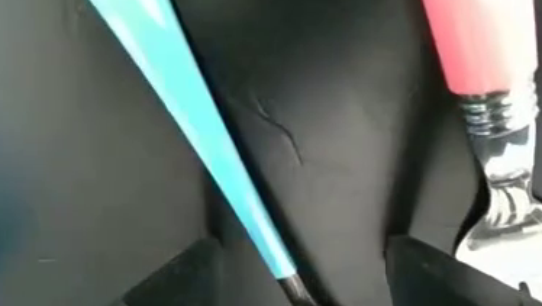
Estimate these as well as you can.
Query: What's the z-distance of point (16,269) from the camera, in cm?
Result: 12.0 centimetres.
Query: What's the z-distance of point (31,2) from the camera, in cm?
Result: 8.3 centimetres.
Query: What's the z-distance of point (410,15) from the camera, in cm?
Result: 8.1 centimetres.
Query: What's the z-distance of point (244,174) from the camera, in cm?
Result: 9.5 centimetres.
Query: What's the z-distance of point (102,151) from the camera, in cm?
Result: 9.9 centimetres.
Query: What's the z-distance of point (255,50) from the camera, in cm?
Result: 8.5 centimetres.
